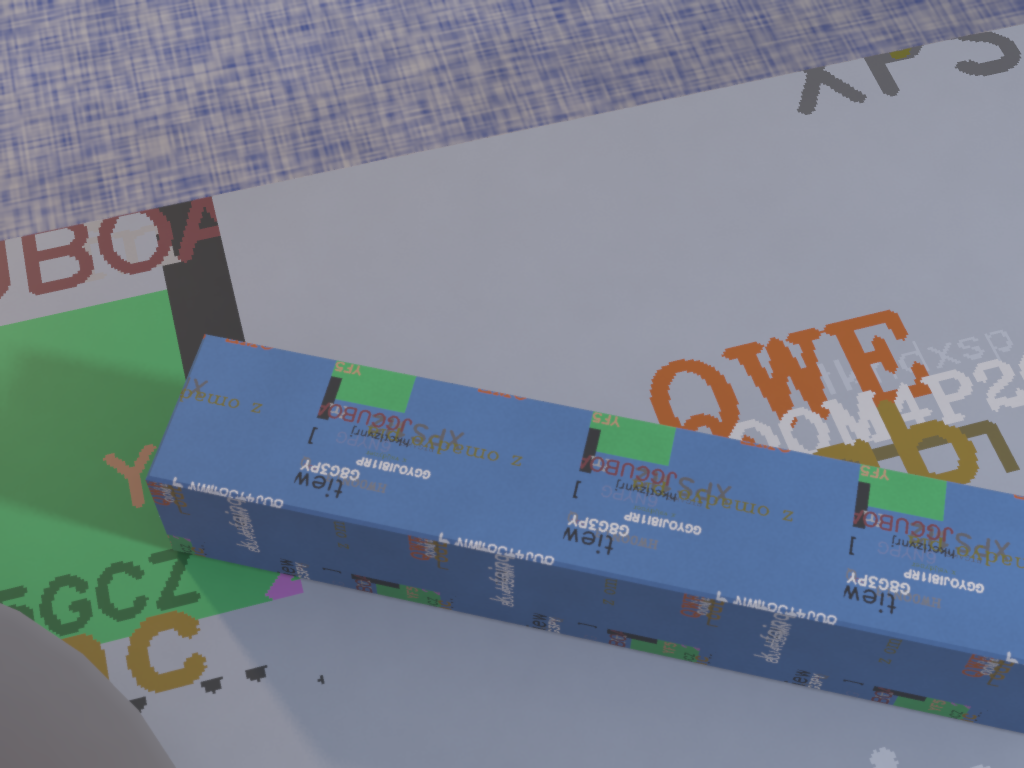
Find the real distance, not the image one, between the point at (73, 713) and the point at (413, 468). In mm, please.
Answer: Close to 90 mm.
The point at (73, 713) is less than 500 mm from camera, true?
Answer: yep
What distance separates the point at (777, 169) from the camera? In mm, please.
Answer: About 445 mm from the camera.
What depth would a depth sensor at the camera report for the point at (837, 641)? In mm, please.
Answer: That's 338 mm.
